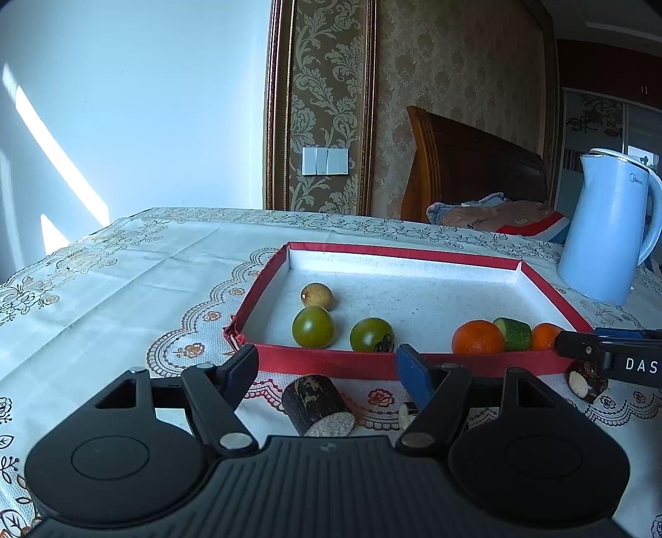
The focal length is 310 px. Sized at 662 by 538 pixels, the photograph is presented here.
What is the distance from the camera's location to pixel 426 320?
0.29m

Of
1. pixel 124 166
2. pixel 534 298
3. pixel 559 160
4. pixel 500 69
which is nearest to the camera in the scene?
pixel 534 298

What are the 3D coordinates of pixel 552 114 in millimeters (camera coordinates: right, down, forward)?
(2134, -1527, 2054)

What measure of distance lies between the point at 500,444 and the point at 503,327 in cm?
20.9

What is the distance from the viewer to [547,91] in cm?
188.5

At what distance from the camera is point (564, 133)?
2.44m

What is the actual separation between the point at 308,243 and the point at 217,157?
629mm

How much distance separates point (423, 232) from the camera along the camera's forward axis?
22.88 inches

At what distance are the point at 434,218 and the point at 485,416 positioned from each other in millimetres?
1082

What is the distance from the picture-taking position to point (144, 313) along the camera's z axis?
27.4 cm

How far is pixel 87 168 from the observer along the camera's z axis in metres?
0.63

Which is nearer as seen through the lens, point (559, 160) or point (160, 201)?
point (160, 201)

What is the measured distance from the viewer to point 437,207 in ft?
3.79

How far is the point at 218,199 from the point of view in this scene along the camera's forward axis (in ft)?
2.90

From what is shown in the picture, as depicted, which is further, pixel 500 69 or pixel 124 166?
pixel 500 69

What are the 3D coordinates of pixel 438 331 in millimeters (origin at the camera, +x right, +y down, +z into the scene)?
(104, 53, 274)

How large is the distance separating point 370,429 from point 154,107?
914mm

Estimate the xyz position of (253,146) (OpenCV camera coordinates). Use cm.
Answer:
(-22.2, -38.4, 85.2)

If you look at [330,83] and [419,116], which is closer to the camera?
[330,83]

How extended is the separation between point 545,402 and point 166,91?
972 mm

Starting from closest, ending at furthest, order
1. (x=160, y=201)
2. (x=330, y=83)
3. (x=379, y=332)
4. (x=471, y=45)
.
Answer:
1. (x=379, y=332)
2. (x=160, y=201)
3. (x=330, y=83)
4. (x=471, y=45)

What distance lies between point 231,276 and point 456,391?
0.33 m

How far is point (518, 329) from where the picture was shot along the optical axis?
0.22m
